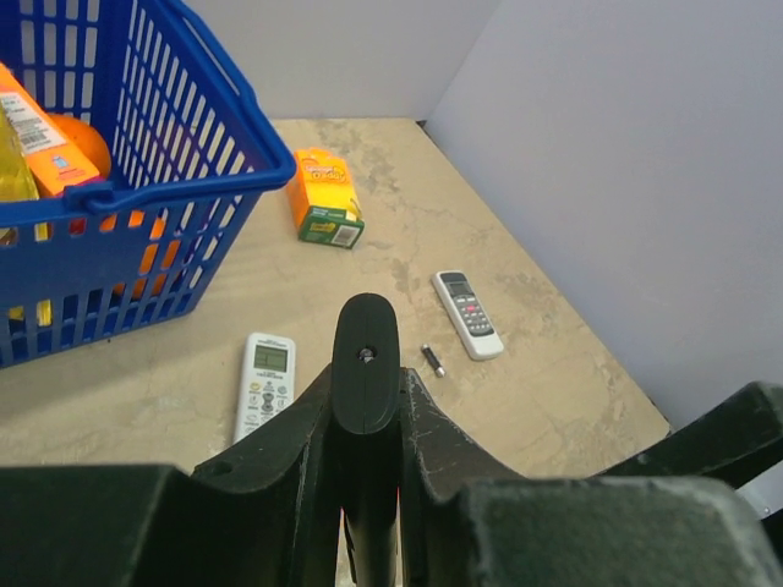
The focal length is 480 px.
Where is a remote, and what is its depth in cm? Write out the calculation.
Pixel: (480, 336)
Edge pixels: (446, 272), (490, 358)
Span in pixels = √((490 - 446)² + (358 - 272)²) = 97 px
Actual span ≈ 13.3 cm
Depth = focal length × actual span / span in pixels = 480 × 13.3 / 97 = 65.8 cm
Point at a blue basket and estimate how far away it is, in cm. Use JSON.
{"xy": [137, 67], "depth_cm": 43.0}
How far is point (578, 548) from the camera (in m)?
0.030
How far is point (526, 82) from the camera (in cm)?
80.1
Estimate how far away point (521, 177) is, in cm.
84.7
